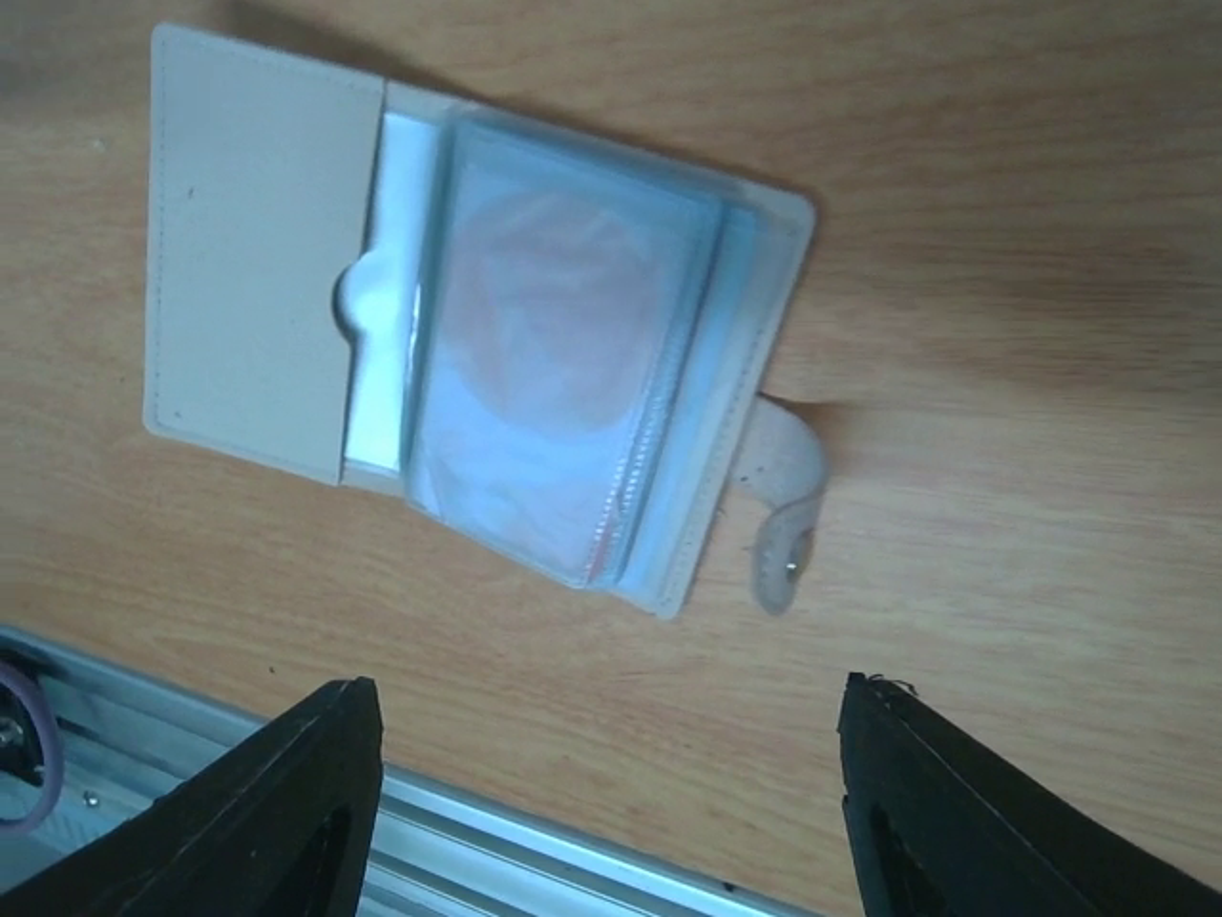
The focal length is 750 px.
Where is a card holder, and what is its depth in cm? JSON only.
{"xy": [468, 310], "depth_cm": 17.3}
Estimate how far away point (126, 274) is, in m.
0.234
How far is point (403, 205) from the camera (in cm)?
17.3
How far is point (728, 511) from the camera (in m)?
0.176
